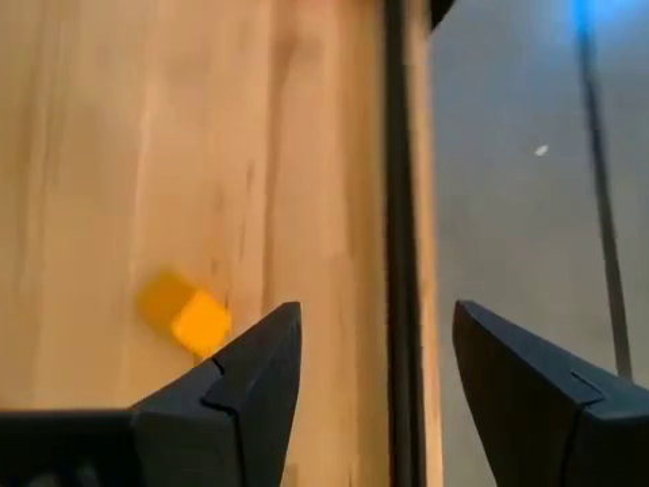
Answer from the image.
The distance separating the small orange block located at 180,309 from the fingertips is 19.6 centimeters.
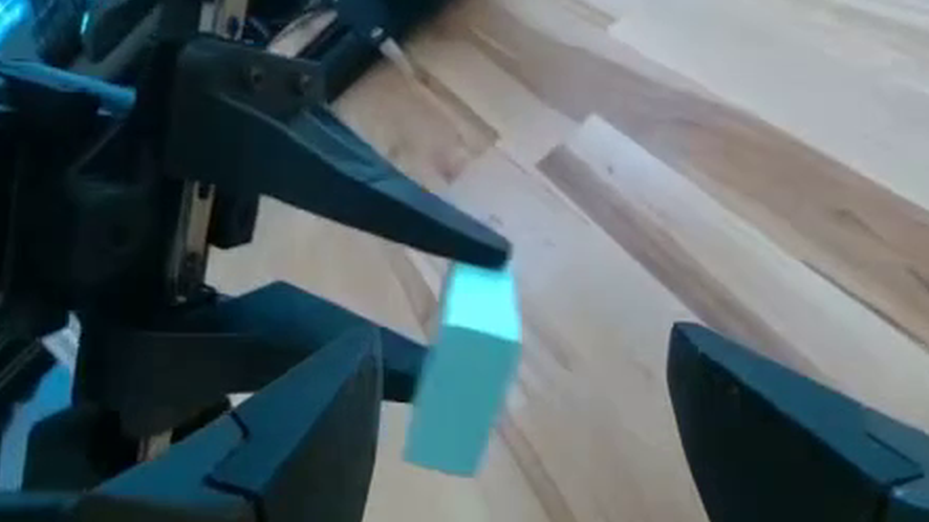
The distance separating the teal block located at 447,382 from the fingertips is 2.1 centimeters.
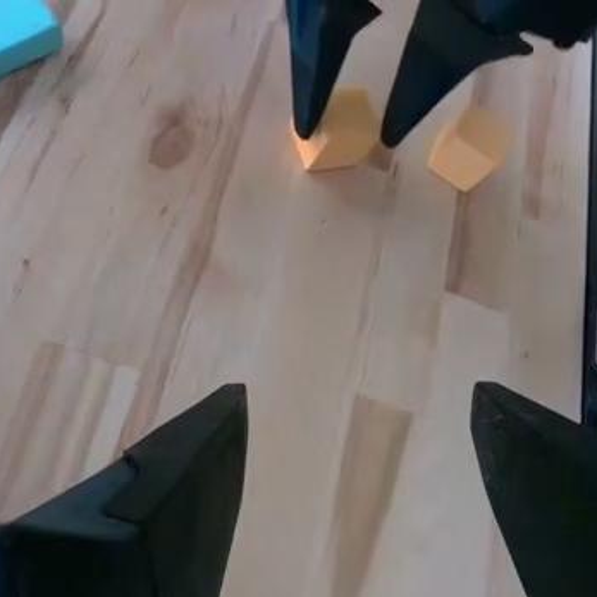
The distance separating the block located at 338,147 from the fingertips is 19.1 centimeters.
